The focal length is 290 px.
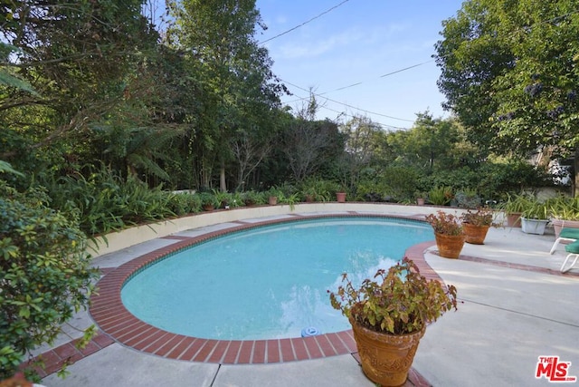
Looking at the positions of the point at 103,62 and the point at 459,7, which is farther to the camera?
the point at 459,7

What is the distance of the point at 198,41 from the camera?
983 cm

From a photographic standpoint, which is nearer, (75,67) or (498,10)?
(75,67)

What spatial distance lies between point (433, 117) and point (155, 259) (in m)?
22.5

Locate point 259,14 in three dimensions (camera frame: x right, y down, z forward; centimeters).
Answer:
(-108, -640, 1051)

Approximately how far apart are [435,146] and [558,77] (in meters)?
11.4

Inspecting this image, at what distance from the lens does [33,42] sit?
154 inches

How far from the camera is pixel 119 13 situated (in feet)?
13.3

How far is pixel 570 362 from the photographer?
221 cm

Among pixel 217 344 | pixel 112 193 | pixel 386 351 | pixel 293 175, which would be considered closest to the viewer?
pixel 386 351

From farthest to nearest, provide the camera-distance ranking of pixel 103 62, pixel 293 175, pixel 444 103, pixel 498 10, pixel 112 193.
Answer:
pixel 293 175, pixel 444 103, pixel 498 10, pixel 112 193, pixel 103 62

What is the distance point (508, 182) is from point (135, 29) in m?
12.0

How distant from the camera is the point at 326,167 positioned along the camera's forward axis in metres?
13.7

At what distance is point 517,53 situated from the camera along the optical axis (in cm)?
746

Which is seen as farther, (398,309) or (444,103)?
(444,103)

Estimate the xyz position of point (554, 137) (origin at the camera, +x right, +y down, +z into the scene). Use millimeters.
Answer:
(6967, -1477, 7742)

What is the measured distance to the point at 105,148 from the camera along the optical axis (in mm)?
7246

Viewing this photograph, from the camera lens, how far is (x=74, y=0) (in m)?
3.63

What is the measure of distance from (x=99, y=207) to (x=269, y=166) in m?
8.45

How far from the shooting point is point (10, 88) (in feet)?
13.2

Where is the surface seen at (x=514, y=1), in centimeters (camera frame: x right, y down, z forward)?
(616, -525, 805)

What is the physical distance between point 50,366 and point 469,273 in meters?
4.82

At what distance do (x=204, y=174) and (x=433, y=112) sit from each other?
18620 mm
